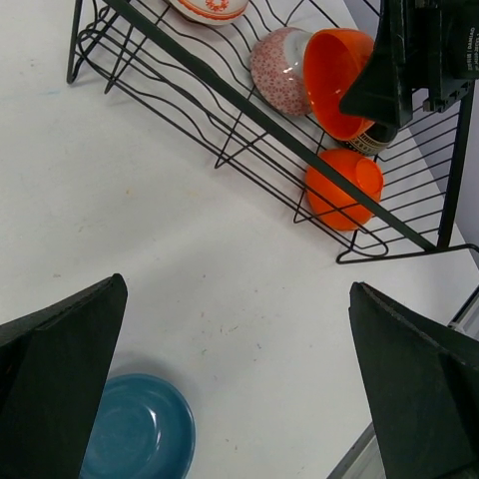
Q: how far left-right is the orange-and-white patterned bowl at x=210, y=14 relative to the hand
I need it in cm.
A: Left by 4.9 cm
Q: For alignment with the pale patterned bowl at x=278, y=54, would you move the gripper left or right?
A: Right
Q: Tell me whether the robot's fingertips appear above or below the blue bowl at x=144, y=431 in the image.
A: Above
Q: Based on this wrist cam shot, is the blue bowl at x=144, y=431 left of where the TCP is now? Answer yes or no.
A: Yes
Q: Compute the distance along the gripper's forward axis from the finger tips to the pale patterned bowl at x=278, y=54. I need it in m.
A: Approximately 0.393 m
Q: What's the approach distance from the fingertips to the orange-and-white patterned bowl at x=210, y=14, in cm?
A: Approximately 41.3 cm
